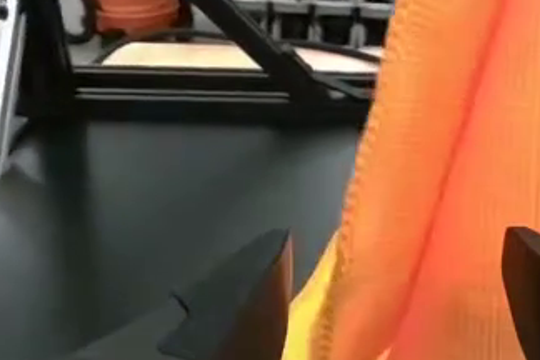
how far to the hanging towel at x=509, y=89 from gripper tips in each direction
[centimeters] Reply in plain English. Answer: I'd say 2.7 cm to the right, 2.7 cm up and 2.4 cm forward.
